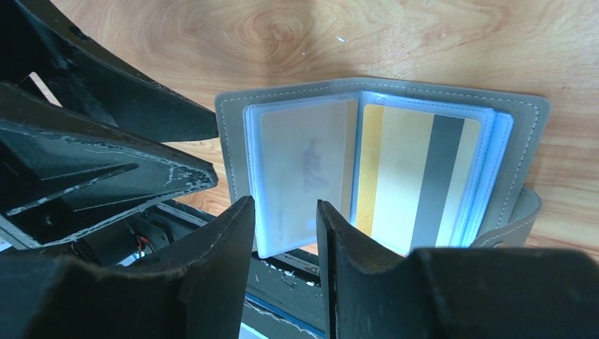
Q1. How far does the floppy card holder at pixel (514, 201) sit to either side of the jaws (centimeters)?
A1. Probably 10.6 centimeters to the right.

